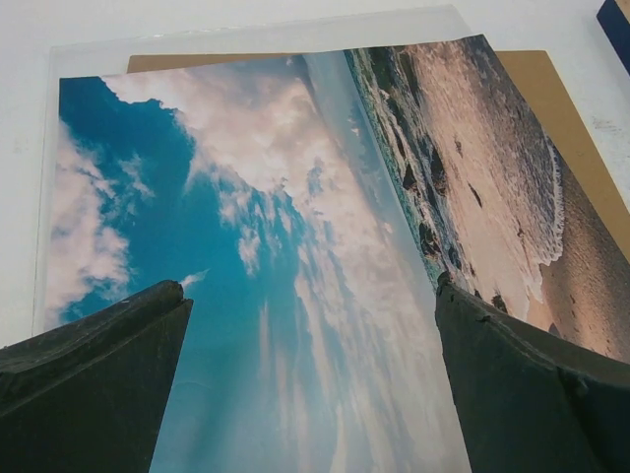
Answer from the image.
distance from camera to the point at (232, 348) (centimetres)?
Close to 20.1 centimetres.

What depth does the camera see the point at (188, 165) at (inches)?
Around 9.9 inches.

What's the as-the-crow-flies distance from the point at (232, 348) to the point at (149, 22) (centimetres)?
My estimate is 26.0 centimetres.

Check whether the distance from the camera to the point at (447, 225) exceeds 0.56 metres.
No

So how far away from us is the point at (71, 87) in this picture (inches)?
It's about 11.0 inches away.

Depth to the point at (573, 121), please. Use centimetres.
The depth is 28.3 centimetres.

